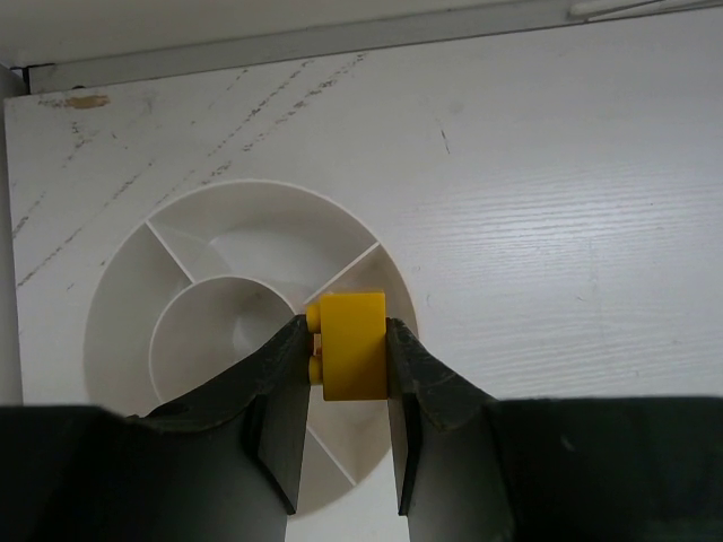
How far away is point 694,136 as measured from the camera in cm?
28.2

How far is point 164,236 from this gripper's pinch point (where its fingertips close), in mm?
105

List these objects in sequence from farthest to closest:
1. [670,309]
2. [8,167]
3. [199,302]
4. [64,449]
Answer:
[8,167] > [670,309] > [199,302] > [64,449]

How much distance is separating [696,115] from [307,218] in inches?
10.27

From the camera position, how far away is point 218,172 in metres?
0.291

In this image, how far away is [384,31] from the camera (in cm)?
30.9

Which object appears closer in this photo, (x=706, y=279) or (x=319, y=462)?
(x=319, y=462)

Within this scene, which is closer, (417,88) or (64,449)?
(64,449)

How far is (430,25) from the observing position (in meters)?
0.309

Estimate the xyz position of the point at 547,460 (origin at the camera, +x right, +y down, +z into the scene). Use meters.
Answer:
(0.013, 0.013, 0.031)

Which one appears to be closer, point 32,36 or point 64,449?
point 64,449

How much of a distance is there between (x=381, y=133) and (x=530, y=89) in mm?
102

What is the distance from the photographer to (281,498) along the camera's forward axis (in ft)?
0.293

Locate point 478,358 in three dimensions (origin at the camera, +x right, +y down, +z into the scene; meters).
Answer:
(0.071, 0.051, 0.278)

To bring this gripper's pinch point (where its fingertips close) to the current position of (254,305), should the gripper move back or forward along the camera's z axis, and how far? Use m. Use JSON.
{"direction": "forward", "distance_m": 0.110}

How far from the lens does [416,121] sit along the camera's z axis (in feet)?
0.947

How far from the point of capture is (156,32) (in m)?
0.300

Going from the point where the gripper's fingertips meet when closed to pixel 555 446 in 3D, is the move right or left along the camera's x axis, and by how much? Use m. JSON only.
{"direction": "right", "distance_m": 0.020}

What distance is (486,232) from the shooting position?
0.283 meters

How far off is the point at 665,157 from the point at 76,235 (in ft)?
1.278

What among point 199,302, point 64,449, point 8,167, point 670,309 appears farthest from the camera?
point 8,167

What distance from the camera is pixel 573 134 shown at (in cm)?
28.5

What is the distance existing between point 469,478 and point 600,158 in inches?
11.69

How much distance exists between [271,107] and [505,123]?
154mm

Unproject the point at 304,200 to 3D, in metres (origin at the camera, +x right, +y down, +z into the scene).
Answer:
(-0.028, -0.035, 0.202)

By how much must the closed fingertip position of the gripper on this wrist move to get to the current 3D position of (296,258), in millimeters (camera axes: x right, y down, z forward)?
(-36, -28, 125)

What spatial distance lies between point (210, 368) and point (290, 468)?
0.413 feet
